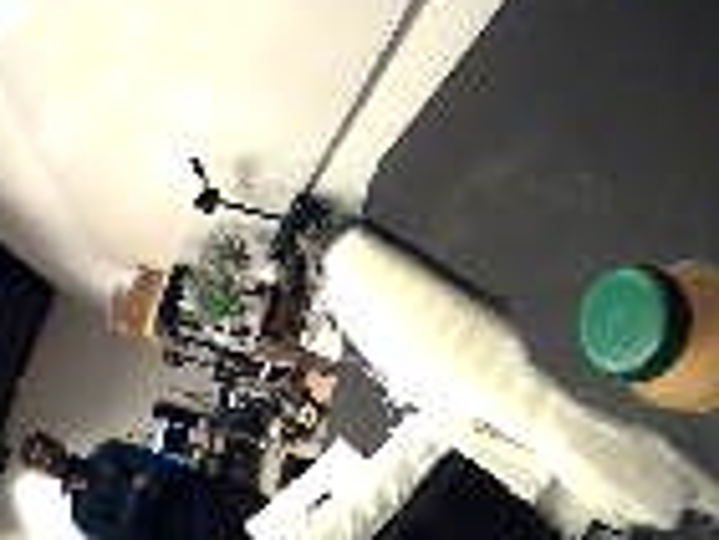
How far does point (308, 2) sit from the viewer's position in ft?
2.271

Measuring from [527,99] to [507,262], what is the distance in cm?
24.6

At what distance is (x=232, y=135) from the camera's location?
113.5 cm

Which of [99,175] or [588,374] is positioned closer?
[588,374]

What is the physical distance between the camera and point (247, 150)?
1198 millimetres

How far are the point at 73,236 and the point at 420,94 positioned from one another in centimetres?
245.0

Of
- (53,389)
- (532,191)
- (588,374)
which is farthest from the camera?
(53,389)

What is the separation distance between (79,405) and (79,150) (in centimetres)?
440.2

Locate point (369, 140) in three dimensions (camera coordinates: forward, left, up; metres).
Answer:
(1.074, -0.035, 0.356)

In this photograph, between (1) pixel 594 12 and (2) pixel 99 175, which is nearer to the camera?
(1) pixel 594 12

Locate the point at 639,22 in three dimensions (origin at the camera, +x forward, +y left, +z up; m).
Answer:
(0.344, -0.331, 0.249)

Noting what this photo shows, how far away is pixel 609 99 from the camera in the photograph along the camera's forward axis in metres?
0.391

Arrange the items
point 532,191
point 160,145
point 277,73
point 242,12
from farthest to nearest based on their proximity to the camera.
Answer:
1. point 160,145
2. point 277,73
3. point 242,12
4. point 532,191

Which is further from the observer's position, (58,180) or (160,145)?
(58,180)

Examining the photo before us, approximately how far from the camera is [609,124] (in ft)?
1.275

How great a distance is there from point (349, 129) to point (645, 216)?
0.853 meters

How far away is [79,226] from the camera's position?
2.050 meters

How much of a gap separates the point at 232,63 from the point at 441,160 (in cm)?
56.9

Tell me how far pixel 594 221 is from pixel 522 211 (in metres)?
0.128

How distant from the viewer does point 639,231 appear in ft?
1.100

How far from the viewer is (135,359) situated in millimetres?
4730

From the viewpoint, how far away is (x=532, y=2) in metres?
0.559

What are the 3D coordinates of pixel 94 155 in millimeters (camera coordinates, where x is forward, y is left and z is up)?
(1331, 1057, 415)
